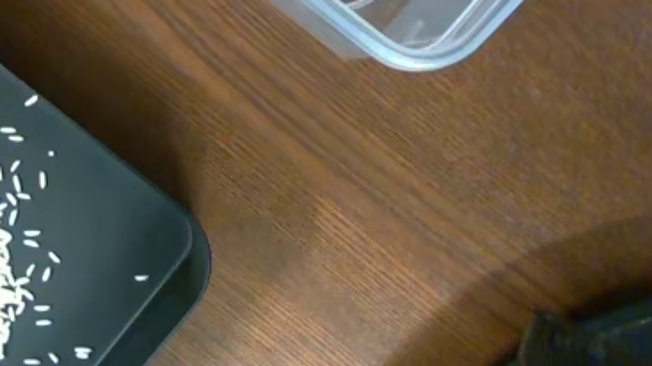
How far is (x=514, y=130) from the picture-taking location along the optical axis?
0.263 meters

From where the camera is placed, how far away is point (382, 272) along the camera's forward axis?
261 mm

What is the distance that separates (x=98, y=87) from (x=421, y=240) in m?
0.155

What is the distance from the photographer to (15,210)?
0.753 ft

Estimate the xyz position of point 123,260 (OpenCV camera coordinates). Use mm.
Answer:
(-87, 33, 240)

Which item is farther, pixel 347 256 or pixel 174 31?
pixel 347 256

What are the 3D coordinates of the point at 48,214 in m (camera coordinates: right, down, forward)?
(-0.117, 0.014, 0.232)

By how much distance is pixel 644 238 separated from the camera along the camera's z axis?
27.7cm

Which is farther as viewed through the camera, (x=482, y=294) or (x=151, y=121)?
(x=482, y=294)

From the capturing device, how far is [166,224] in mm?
242

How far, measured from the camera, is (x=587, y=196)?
0.271 metres

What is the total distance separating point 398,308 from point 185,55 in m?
0.144

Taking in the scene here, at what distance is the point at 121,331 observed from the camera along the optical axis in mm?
244

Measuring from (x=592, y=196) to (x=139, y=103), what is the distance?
20.2 cm

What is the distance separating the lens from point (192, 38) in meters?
0.237

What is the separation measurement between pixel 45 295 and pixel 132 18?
0.124m

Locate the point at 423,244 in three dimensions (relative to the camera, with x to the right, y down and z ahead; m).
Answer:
(0.041, 0.026, 0.262)

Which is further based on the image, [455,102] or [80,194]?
[455,102]

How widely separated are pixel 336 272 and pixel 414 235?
0.038m

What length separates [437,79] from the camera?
10.04 inches

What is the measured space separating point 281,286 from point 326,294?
0.77 inches
